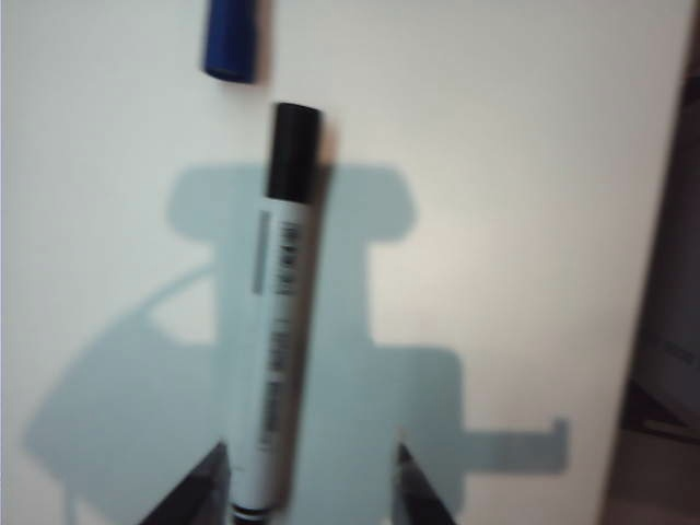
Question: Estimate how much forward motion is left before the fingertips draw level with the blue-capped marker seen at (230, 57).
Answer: Around 108 mm forward.

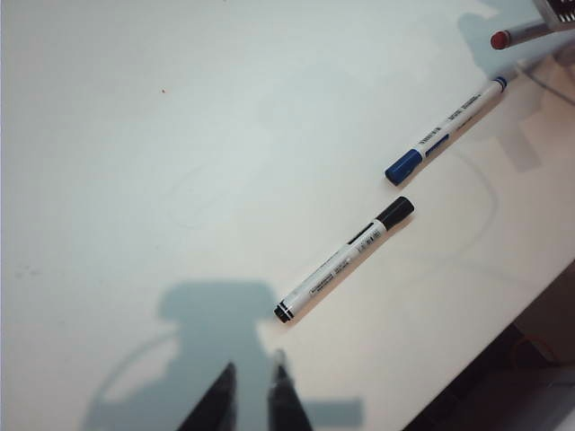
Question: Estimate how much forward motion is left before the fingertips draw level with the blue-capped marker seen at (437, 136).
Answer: Around 282 mm forward.

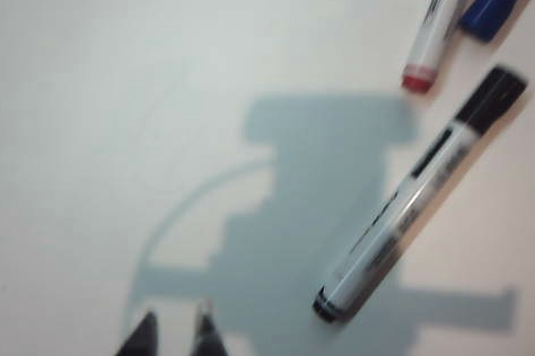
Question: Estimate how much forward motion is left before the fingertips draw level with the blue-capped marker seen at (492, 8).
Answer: Around 168 mm forward.

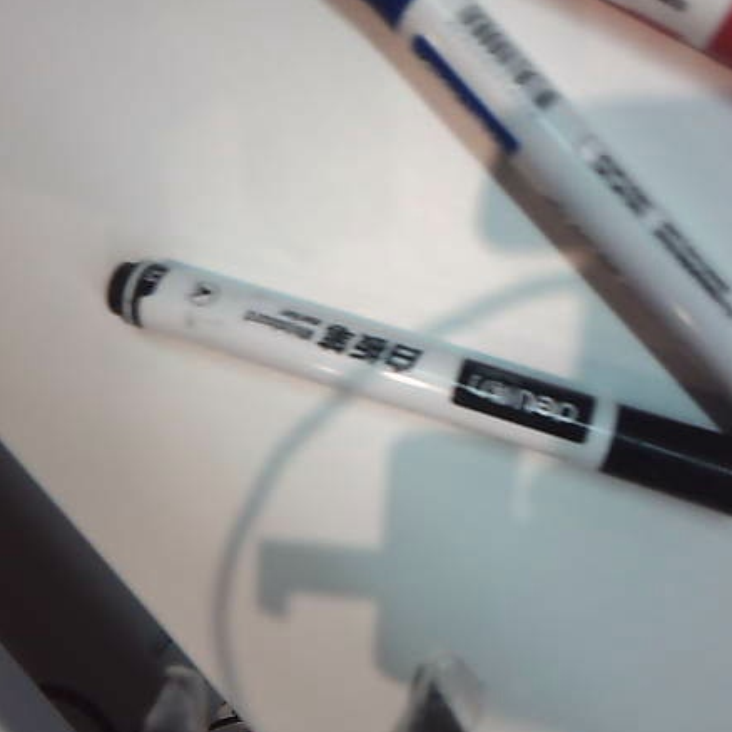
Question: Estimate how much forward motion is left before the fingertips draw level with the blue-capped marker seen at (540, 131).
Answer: Around 83 mm forward.

